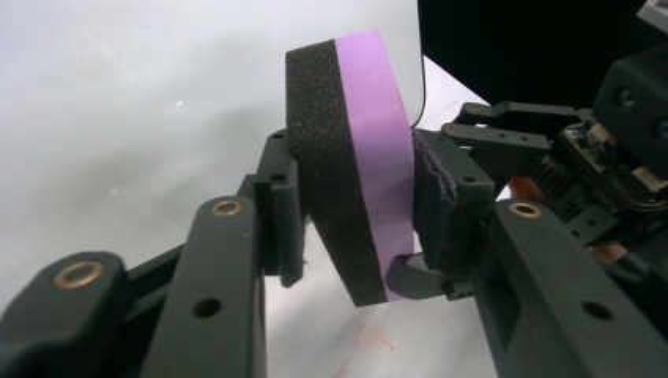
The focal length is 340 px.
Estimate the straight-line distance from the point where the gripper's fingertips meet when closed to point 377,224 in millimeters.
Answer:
19

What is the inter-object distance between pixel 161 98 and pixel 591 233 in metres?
0.181

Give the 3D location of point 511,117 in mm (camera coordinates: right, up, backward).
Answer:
(88, 36, -170)

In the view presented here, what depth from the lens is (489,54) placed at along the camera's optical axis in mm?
870

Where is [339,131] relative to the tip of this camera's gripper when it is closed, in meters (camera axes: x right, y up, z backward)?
(-0.003, 0.011, 0.016)

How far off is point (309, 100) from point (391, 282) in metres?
0.077

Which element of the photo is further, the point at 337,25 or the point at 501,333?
the point at 337,25

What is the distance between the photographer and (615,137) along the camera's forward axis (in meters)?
0.146

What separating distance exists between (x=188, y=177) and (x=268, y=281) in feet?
0.274

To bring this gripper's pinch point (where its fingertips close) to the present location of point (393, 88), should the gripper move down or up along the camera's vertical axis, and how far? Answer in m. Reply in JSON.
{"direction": "up", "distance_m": 0.024}

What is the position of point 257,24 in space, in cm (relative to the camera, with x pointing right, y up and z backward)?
(-4.0, 8.6, -17.7)

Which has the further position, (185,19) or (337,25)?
(337,25)

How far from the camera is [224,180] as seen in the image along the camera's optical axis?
17.5 centimetres

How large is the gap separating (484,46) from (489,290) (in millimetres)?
945

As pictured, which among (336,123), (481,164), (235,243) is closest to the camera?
(235,243)

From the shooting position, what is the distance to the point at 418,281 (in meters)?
0.126

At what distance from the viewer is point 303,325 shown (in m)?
0.201

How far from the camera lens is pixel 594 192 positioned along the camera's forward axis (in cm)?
14.2

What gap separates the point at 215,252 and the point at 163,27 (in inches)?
4.83

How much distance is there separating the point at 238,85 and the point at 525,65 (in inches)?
34.73

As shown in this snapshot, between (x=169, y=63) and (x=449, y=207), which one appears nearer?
(x=449, y=207)

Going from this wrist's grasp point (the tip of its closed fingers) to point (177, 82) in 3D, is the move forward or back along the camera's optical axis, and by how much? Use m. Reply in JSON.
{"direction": "forward", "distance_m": 0.042}

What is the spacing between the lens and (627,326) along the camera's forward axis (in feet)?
0.158

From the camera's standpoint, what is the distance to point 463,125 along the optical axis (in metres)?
0.165

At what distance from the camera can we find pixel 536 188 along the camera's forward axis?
179mm

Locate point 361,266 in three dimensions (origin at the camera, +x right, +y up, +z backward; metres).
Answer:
(0.010, -0.029, -0.130)

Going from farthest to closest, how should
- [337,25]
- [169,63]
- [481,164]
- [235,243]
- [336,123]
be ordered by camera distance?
1. [337,25]
2. [481,164]
3. [169,63]
4. [336,123]
5. [235,243]
